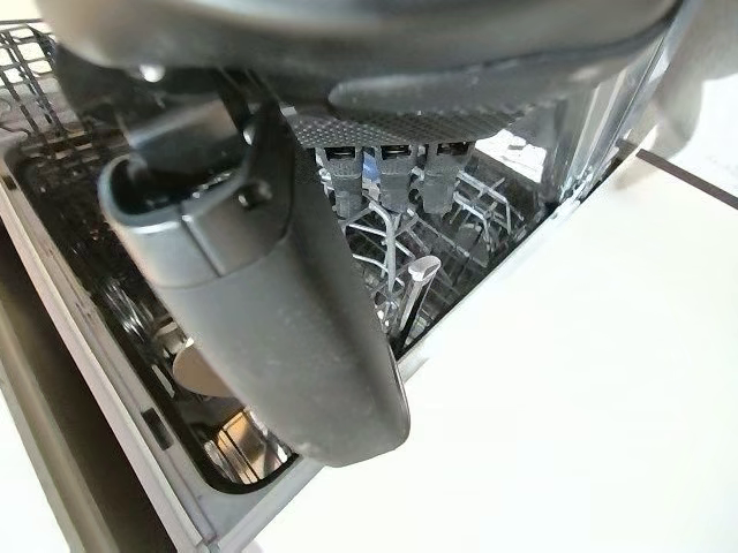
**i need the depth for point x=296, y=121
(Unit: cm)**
7.9 cm.

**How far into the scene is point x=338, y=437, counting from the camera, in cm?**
8.4 cm.

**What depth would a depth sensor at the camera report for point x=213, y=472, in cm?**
23.2 cm.

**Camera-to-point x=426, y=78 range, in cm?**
5.2 cm.

